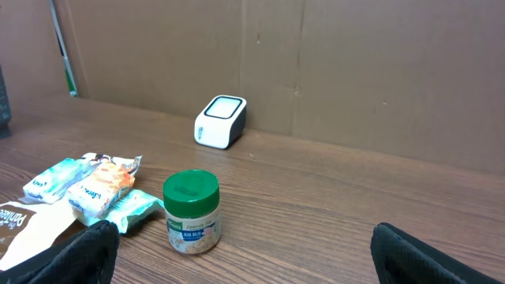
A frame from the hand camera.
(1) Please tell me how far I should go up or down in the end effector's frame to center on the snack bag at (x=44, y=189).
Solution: 0.127 m down.
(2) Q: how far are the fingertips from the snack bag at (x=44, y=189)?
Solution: 0.366 m.
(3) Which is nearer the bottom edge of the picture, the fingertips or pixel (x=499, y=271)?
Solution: Pixel (x=499, y=271).
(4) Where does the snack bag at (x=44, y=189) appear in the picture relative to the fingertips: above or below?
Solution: Above.
